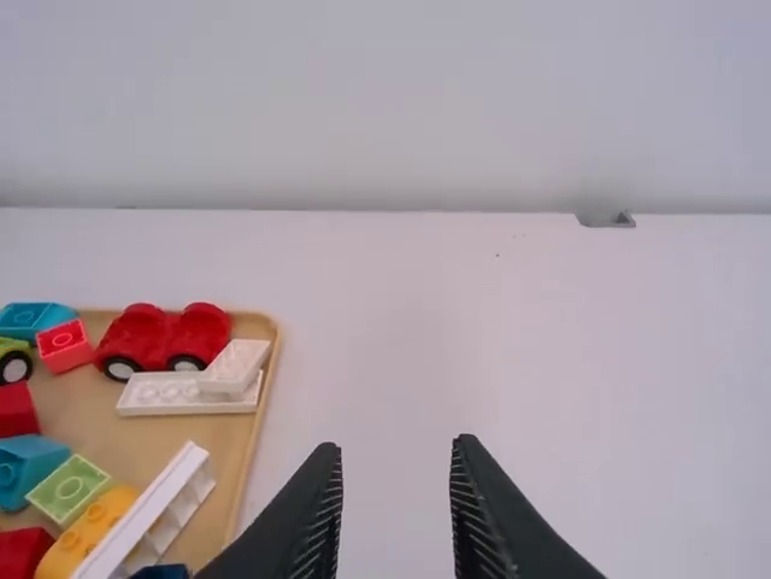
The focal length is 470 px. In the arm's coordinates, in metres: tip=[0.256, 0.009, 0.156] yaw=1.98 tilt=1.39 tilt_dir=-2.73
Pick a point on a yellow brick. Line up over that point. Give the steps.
Yellow brick: at (87, 531)
Going straight down, the gripper lands: below the image
Error right in the image ≈ -0.168 m
Error up in the image ≈ 0.071 m
Image right, in the arm's axes = (cos(yaw), sin(yaw)) = (cos(1.98), sin(1.98)) = (-0.398, 0.917)
Image up, in the arm's axes = (-sin(yaw), cos(yaw)) = (-0.917, -0.398)
Move = error right × image right + error up × image up = -0.168 × (-0.398, 0.917) + 0.071 × (-0.917, -0.398) = (0.002, -0.182) m
New position = tip + move = (0.256, 0.009) + (0.002, -0.182) = (0.258, -0.173) m
Length of the move = √(0.002² + (-0.182)²) = 0.182 m
Lined up before moving (within 0.02 m)? 0.182 ≥ 0.02, so no
